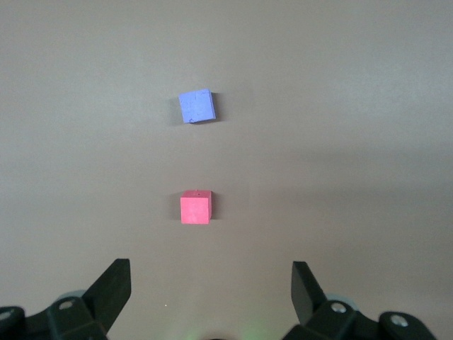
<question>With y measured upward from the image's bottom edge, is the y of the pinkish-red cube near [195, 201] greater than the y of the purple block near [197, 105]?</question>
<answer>no</answer>
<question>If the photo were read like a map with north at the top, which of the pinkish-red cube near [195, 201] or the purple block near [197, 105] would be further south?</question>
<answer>the pinkish-red cube</answer>
